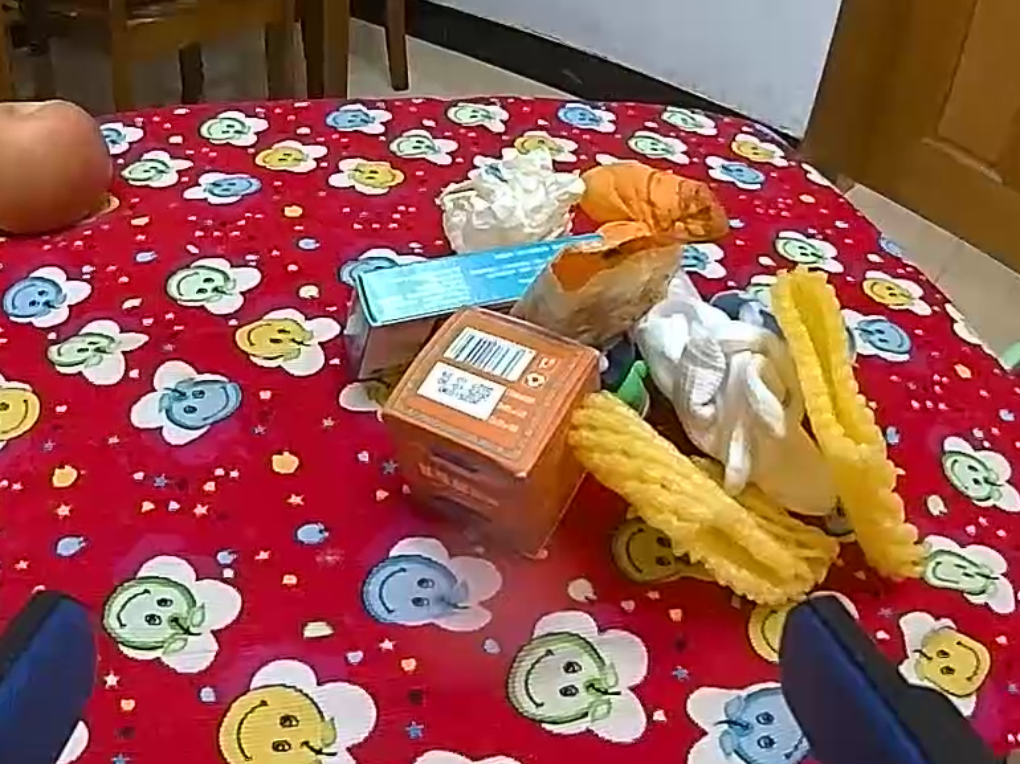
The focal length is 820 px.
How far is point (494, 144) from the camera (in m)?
0.448
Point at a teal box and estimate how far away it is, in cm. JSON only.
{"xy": [398, 305], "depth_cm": 25.3}
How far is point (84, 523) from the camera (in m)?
0.228
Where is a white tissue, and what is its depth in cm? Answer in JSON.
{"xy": [515, 196], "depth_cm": 31.9}
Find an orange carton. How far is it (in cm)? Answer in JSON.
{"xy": [478, 412], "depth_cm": 20.9}
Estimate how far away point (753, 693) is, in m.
0.193
